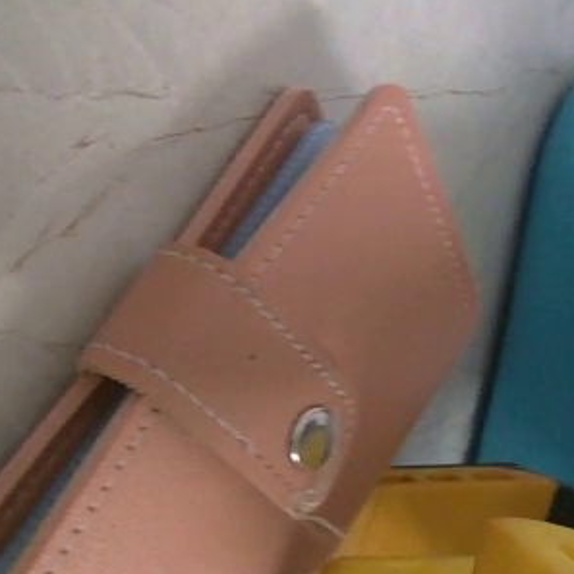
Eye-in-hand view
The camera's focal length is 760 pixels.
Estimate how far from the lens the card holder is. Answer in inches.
about 4.1 in

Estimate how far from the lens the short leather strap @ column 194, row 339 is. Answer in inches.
about 4.1 in

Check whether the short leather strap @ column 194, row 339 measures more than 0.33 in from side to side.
yes

